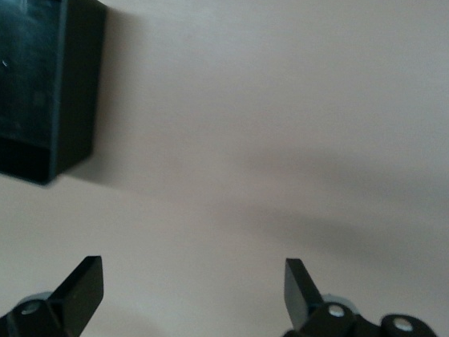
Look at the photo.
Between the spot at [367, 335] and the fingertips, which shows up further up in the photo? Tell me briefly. In the photo, the fingertips appear further up.
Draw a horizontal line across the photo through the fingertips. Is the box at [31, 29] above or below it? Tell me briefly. The box at [31, 29] appears above the fingertips in the photo.
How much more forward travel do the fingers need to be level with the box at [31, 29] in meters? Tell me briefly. 0.300 metres along the approach axis.
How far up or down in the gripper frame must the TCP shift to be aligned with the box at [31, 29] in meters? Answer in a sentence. Move 0.202 metres up.
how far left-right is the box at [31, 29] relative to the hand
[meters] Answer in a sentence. My estimate is 0.250 metres left.
